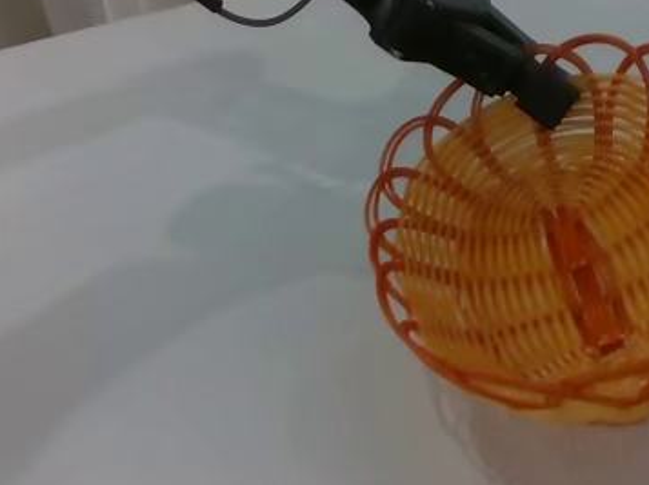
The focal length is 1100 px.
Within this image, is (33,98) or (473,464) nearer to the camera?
(473,464)

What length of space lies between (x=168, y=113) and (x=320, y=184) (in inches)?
5.55

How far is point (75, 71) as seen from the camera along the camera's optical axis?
28.51 inches

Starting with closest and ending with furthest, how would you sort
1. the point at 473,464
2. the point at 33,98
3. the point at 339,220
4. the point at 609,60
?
1. the point at 473,464
2. the point at 339,220
3. the point at 609,60
4. the point at 33,98

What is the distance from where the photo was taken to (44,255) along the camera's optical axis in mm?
529

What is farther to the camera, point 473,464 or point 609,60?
point 609,60

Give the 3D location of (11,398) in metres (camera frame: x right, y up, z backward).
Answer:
(-0.121, -0.061, -0.438)

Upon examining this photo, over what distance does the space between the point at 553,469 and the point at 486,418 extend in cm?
3.4

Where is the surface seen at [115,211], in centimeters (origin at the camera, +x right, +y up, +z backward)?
(-10.3, 1.5, -55.3)

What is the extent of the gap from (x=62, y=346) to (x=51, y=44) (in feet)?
1.218

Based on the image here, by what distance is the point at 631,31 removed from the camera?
2.102 feet

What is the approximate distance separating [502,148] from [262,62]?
309mm

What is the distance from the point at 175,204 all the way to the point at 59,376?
0.132 metres

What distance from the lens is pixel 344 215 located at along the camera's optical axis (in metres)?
0.516

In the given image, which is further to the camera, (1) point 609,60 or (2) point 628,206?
(1) point 609,60

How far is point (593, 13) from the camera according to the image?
674 millimetres

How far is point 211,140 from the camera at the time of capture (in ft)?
1.984

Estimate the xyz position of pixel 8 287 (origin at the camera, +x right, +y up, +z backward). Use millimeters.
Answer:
(-142, -20, -508)

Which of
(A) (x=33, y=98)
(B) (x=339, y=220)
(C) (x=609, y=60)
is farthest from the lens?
(A) (x=33, y=98)

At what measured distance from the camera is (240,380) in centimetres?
42.4

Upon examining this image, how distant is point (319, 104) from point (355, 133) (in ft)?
0.156

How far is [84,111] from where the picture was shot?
2.186ft

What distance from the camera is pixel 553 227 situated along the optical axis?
0.405m
